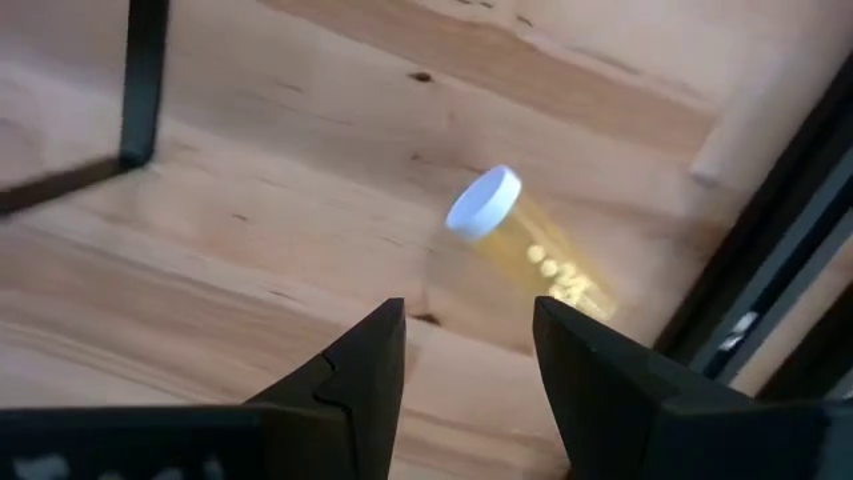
[request] After a left-right flip of the image, is the yellow medicine bottle seen at (528,248) to the right or left of the black frame rail seen at (773,227)?
A: left B: right
[reply] B: right
[request] Relative to the black frame rail seen at (773,227), is a rightward gripper move in the camera view a move away from or toward it?
A: toward B: away from
[reply] A: toward
